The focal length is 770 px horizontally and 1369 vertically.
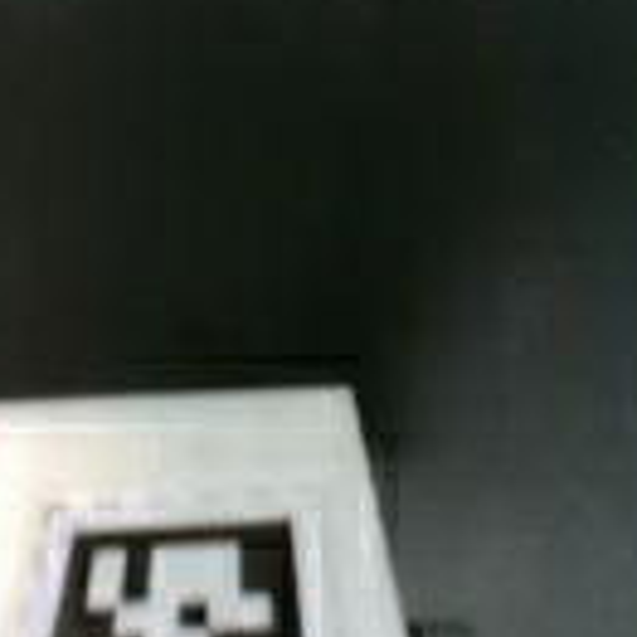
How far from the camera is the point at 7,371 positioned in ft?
0.302

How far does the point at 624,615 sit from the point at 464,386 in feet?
0.098

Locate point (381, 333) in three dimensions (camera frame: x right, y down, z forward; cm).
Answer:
(0.8, 0.1, 9.7)

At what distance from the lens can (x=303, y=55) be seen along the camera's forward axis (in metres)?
0.090

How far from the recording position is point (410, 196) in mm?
95

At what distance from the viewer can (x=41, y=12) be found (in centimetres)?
8.5

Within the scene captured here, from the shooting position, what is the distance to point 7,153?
0.286ft

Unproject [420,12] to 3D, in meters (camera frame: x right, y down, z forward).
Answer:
(0.012, -0.020, 0.091)

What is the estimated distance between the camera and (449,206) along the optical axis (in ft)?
0.313

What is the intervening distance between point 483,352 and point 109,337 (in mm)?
47

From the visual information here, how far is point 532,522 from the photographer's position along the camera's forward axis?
10.5 centimetres

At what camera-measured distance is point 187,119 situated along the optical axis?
0.293 ft

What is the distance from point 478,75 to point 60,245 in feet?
0.169

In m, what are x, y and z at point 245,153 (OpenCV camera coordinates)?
(-0.009, -0.011, 0.091)

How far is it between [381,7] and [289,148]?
0.014m

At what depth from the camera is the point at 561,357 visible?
0.331 feet
